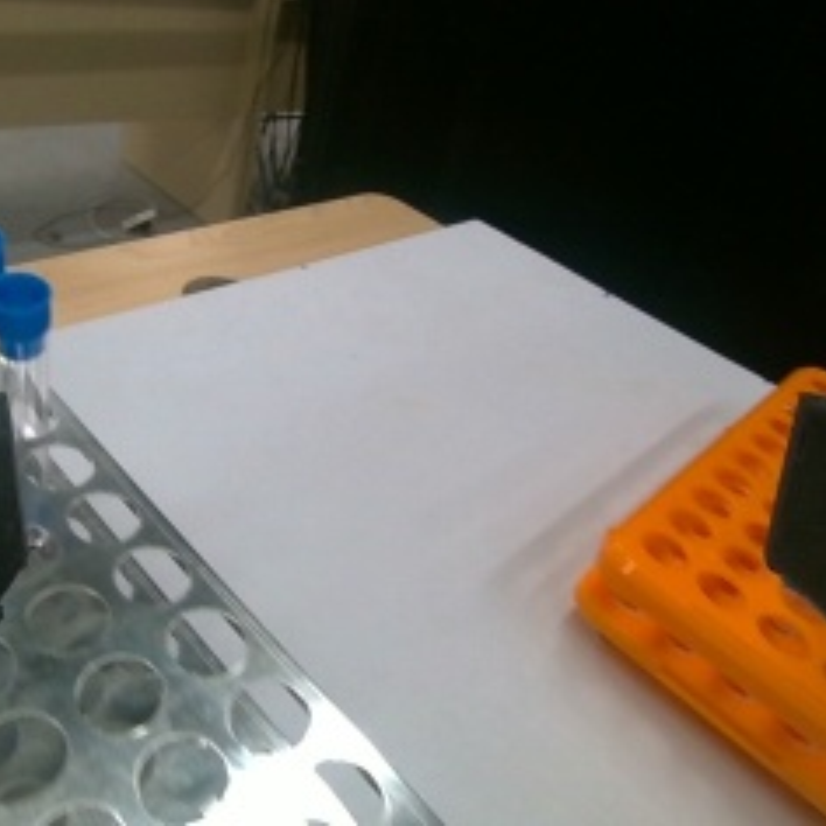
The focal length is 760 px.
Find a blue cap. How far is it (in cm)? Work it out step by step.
Position in the image: (19, 292)
Endpoints: (17, 274), (17, 358)
Apparent size = 358 - 274 = 84 px
Actual size ≈ 2.1 cm
Distance from the camera = focal length × actual size / apparent size = 760 × 2.1 / 84 = 19.0 cm
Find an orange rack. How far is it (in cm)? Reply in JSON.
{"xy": [684, 596], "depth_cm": 25.9}
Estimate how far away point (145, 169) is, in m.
2.193
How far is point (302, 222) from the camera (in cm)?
60.7
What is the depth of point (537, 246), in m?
1.308
